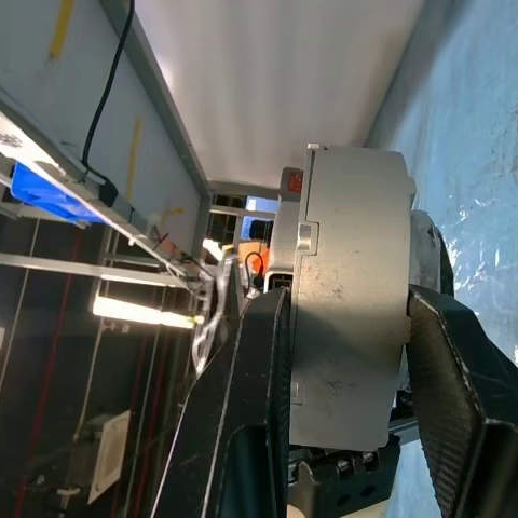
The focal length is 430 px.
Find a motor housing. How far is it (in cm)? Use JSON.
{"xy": [349, 292], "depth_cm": 9.0}
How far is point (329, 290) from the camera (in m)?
0.090
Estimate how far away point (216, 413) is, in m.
0.063
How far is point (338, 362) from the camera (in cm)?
9.0
